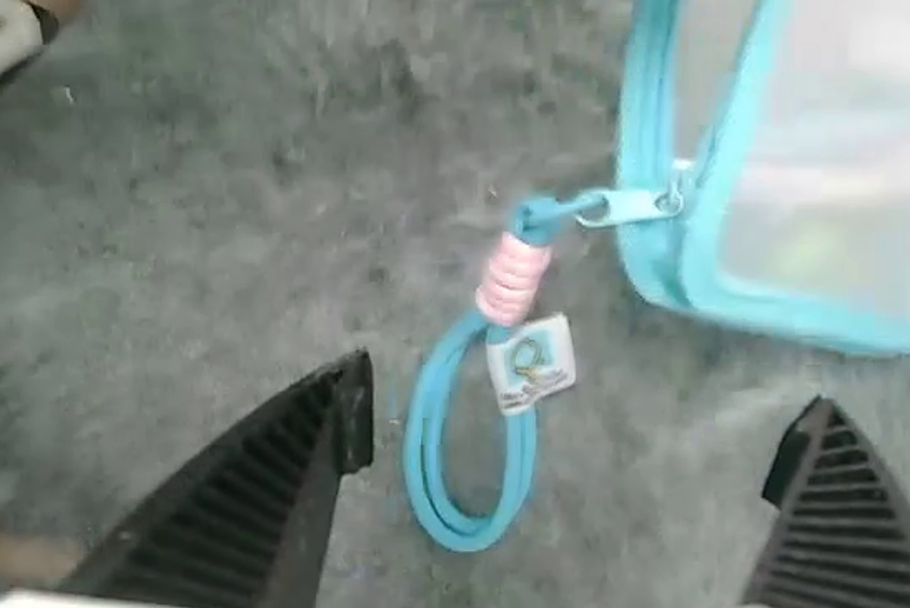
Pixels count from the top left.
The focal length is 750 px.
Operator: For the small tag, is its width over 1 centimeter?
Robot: Yes
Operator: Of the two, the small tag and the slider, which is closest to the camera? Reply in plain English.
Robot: The slider is nearer the lens.
